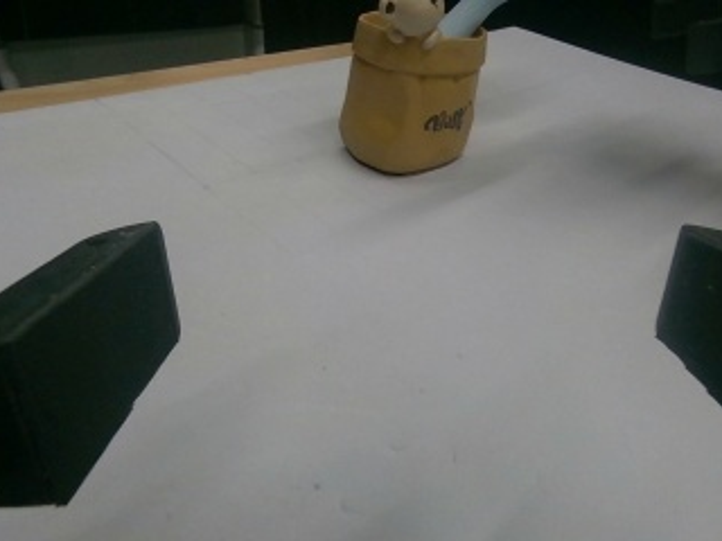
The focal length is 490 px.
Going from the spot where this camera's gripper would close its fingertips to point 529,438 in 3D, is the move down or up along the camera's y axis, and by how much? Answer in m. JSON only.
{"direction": "down", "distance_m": 0.060}

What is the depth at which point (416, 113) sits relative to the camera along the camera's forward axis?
27.0 centimetres

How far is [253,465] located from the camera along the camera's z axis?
0.479ft

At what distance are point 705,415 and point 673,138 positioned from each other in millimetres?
294

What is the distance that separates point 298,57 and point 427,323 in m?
0.382

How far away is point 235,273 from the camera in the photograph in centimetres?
21.4

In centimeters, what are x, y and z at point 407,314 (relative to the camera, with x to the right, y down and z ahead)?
(1.9, 1.8, 20.1)

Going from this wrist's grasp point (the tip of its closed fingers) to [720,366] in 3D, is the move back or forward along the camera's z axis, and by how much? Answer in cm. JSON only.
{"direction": "back", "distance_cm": 3.2}

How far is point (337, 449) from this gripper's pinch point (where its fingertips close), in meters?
0.077

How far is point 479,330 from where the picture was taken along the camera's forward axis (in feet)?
0.642

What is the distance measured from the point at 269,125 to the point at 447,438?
0.256m

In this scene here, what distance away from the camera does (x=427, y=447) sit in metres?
0.153

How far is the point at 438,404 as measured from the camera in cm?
16.7

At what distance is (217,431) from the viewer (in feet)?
0.507

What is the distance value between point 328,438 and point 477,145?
0.249 m

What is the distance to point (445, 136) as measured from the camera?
28.8 centimetres

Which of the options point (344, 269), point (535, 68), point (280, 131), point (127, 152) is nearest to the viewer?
point (344, 269)

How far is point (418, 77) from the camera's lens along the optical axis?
0.259 m

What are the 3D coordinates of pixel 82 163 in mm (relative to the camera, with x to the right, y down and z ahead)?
(-154, -59, 281)

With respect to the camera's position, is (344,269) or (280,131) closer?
(344,269)

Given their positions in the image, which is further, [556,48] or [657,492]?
[556,48]

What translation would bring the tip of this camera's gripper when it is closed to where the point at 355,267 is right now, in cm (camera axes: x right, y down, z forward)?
(-1.4, 0.3, 11.6)

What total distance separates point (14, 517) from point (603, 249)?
25.4 centimetres

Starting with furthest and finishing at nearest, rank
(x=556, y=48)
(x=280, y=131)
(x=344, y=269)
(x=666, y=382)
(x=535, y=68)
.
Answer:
(x=556, y=48) → (x=535, y=68) → (x=280, y=131) → (x=344, y=269) → (x=666, y=382)

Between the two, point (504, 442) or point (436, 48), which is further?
point (436, 48)

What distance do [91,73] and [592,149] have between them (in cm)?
160.9

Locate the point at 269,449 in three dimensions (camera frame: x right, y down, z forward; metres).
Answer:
(-0.027, 0.054, 0.150)
